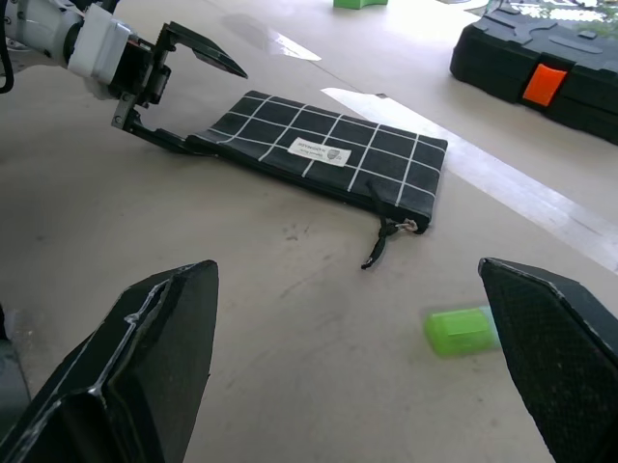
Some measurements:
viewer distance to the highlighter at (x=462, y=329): 208mm.
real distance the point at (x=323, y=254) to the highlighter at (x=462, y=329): 92mm.
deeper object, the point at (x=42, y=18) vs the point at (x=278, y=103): The point at (x=278, y=103).
